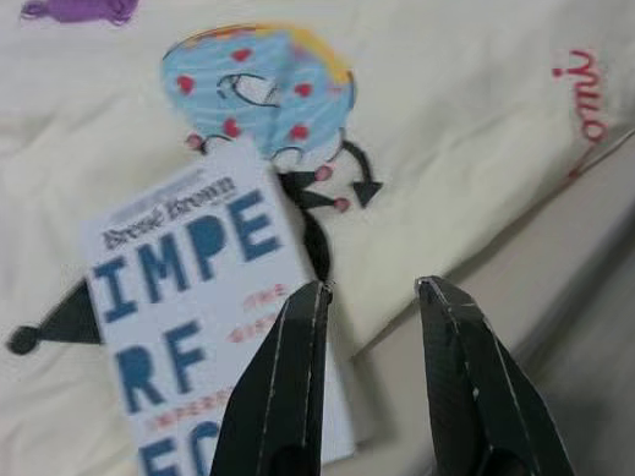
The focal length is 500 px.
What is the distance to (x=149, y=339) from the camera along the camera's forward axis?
0.30 meters

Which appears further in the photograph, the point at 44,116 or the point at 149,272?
the point at 44,116

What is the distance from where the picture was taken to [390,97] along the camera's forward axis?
0.34 m

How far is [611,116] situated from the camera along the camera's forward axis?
1.187 feet

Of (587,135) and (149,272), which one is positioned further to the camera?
(587,135)

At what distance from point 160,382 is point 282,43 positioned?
0.25 m

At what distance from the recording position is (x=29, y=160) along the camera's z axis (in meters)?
0.34

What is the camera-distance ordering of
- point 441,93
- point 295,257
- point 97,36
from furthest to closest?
point 97,36 > point 441,93 > point 295,257

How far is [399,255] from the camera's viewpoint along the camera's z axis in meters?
0.32

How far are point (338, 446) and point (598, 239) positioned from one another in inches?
9.55

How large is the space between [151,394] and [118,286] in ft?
0.23

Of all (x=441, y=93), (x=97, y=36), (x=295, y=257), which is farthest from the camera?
(x=97, y=36)

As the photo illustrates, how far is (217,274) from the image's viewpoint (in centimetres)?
29.7

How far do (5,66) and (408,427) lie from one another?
381mm

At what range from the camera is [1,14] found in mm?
395

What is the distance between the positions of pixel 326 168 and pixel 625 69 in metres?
0.24

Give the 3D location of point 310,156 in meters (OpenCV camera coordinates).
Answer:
(-0.005, -0.057, 0.342)

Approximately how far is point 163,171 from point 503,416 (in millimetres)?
299

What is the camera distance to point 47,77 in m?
0.36

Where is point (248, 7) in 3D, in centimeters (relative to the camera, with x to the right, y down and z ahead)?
(-5.2, -17.6, 38.1)

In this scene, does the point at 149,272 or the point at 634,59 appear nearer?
the point at 149,272

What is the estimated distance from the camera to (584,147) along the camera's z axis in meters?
0.35

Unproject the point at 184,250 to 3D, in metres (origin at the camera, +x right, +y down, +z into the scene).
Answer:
(-0.081, 0.007, 0.305)
